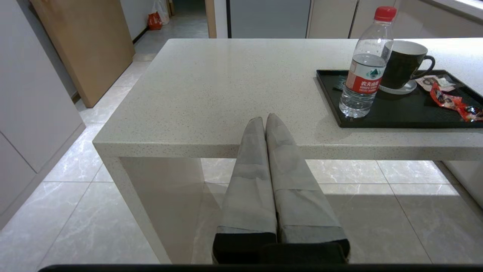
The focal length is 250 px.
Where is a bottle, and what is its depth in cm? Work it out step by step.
Location: (364, 66)
Opposite edges: (352, 56), (385, 68)
Apparent size = √((385 − 352)² + (68 − 56)²) = 35 px
Real size ≈ 6.4 cm
Distance from the camera = focal length × real size ÷ apparent size = 250 × 6.4 ÷ 35 = 45.7 cm
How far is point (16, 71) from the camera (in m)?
1.330
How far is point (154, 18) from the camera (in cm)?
392.9
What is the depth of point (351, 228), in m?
1.272
